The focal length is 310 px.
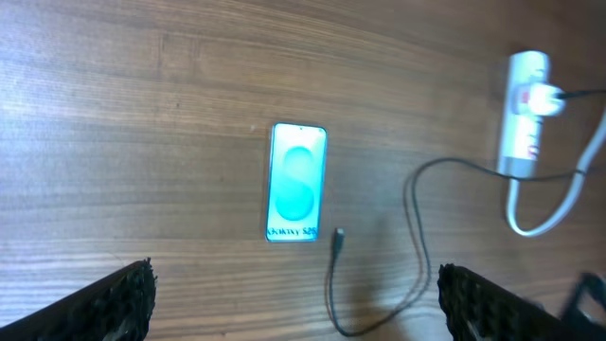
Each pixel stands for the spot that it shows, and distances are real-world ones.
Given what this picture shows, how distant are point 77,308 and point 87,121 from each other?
30.6 centimetres

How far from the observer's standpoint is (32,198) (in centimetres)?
29.5

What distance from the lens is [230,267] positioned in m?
0.370

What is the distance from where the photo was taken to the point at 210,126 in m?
0.348

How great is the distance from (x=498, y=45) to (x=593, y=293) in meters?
0.375

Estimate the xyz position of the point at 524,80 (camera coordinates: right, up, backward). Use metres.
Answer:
(0.357, 0.147, -0.491)

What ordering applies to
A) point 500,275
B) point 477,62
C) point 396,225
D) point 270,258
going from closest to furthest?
point 270,258, point 396,225, point 477,62, point 500,275

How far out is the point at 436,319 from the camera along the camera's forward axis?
0.498 meters

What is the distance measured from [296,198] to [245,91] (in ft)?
0.467

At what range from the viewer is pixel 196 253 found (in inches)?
13.94

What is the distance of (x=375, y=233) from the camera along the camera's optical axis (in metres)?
0.439

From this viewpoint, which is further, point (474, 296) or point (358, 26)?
point (358, 26)

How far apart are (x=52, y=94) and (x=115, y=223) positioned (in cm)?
14.0

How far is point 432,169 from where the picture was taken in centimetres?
46.6

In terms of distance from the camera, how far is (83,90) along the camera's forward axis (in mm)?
303

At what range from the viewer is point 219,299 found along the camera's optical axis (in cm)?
36.8

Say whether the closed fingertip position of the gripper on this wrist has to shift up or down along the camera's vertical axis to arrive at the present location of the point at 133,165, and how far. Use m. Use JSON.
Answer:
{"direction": "up", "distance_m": 0.041}

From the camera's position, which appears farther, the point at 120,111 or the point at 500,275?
the point at 500,275

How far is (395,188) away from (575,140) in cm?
42.4

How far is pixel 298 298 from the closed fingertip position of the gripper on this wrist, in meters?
0.338

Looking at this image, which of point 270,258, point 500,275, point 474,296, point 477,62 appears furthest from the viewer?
point 500,275

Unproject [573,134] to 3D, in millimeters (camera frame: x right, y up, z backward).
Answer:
(517, 72, -581)

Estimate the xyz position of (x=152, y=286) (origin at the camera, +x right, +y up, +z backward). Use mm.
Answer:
(-47, -36, -96)

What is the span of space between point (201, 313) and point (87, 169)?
20.4 cm

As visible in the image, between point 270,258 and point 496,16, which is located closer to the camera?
point 270,258

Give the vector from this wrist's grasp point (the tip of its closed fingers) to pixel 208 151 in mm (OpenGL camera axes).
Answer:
(-107, 57, -254)

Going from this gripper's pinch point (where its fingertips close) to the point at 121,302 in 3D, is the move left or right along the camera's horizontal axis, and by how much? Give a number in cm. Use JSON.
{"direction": "left", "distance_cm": 4.6}
